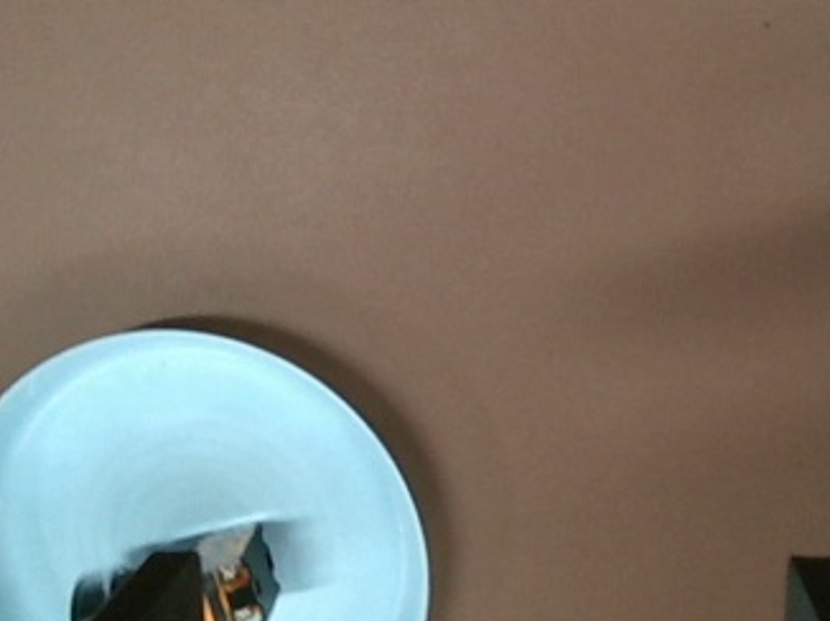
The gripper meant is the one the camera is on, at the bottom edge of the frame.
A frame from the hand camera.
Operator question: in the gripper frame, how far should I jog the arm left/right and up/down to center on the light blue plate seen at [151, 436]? 5.7 inches to the left, 1.2 inches down
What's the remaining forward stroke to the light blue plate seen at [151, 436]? 8.1 inches
